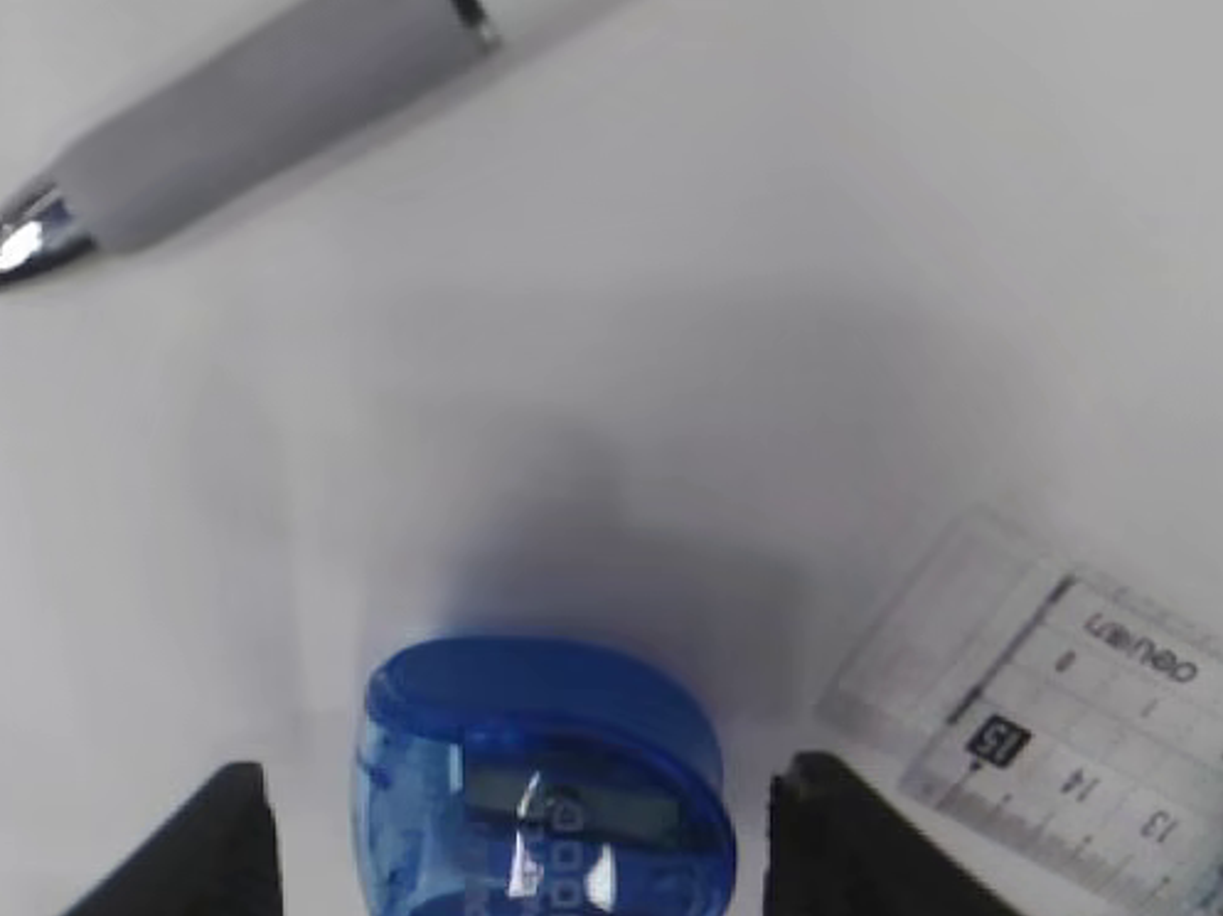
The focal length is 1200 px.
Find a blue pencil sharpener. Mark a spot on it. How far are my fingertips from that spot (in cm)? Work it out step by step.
Where the fingertips would meet: pixel (517, 793), depth: about 12.1 cm
Blue pencil sharpener: pixel (542, 831), depth: about 12.2 cm
Ahead = object depth - fingertip depth = 12.2 - 12.1 = 0.1 cm
Right of the fingertips: about 0.2 cm
Down from the fingertips: about 0.4 cm
Straight-line distance = sqrt(ahead^2 + right^2 + down^2) = sqrt(0.1^2 + 0.2^2 + 0.4^2) = 0.5 cm
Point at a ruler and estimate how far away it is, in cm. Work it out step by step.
Location: (1051, 707)
Opposite edges: (1056, 870), (1186, 622)
Size in the image = sqrt((1186 - 1056)^2 + (870 - 622)^2) = 280 px
Physical size: about 2.9 cm
Depth = focal length * physical size / size in the image = 1200 * 2.9 / 280 = 12.4 cm
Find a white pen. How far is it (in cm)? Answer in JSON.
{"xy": [340, 62], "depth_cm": 10.2}
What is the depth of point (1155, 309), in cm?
11.4
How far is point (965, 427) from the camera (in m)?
0.120
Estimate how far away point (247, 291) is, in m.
0.120
